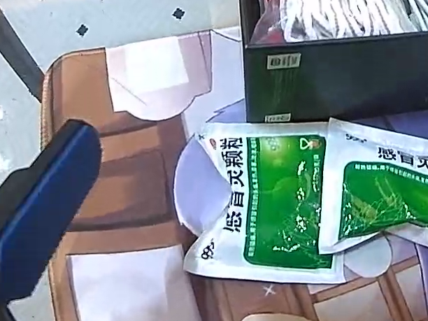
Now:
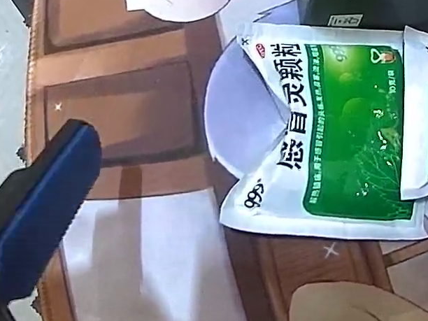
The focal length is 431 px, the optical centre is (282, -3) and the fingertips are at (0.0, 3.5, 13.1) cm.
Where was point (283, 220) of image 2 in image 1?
[231, 268]
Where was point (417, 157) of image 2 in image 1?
[331, 222]
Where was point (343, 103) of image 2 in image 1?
[275, 182]
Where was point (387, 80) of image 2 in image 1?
[312, 162]
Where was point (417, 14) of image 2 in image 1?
[338, 109]
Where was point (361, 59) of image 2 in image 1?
[291, 147]
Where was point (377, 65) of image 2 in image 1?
[304, 151]
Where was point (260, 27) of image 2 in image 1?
[213, 126]
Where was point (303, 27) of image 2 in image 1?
[246, 124]
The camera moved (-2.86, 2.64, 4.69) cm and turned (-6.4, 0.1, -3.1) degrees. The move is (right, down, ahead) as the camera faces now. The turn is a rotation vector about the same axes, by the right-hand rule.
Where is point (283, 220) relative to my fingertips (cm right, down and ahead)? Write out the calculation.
Same point in image 1: (231, 268)
Lens distortion: too large to triangulate
Depth by eye ≈ 12.1 cm
Right of the camera ≈ 0.0 cm
Down from the camera ≈ 6.9 cm
From the fingertips = (right, down, depth) − fingertips = (0.0, 6.9, 12.1) − (0.0, 3.5, 13.1) = (0.0, 3.4, -1.0) cm
Between the fingers? no
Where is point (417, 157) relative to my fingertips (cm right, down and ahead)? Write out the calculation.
Same point in image 1: (331, 222)
Lens distortion: large, but it has little effect on this depth
Corrected for the turn = (331, 222) rotated by (6.4, -0.1, 3.1) degrees = (317, 166)
Parallax in x = 317 − 417 = -100 px
Pixels from centre = 317 − 282 = 35 px
Depth = (focal length × move right − pixels from centre × move ahead) ÷ parallax = (431 × (-2.86) − 35 × 4.69) ÷ (-100) = (-1232.66 − 164.15) ÷ (-100) = -1396.81 ÷ (-100) = 14.0 cm
Right of the camera ≈ 4.8 cm
Down from the camera ≈ 5.6 cm
From the fingertips = (right, down, depth) − fingertips = (4.8, 5.6, 14.0) − (0.0, 3.5, 13.1) = (4.8, 2.1, 0.9) cm
Between the fingers? no
